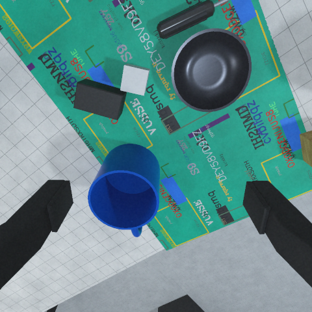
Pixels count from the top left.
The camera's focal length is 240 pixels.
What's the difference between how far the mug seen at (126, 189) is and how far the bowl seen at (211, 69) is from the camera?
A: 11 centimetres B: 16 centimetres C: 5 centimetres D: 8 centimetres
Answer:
D: 8 centimetres
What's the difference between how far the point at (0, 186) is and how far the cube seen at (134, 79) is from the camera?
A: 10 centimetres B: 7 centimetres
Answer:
A: 10 centimetres
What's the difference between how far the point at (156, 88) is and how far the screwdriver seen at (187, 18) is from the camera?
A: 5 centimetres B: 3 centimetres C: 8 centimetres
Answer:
A: 5 centimetres
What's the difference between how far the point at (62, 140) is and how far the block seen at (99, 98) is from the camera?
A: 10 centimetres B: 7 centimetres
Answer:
B: 7 centimetres
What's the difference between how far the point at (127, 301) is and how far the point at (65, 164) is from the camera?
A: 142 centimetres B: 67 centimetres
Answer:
A: 142 centimetres
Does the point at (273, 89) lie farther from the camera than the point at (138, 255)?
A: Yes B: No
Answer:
B: No
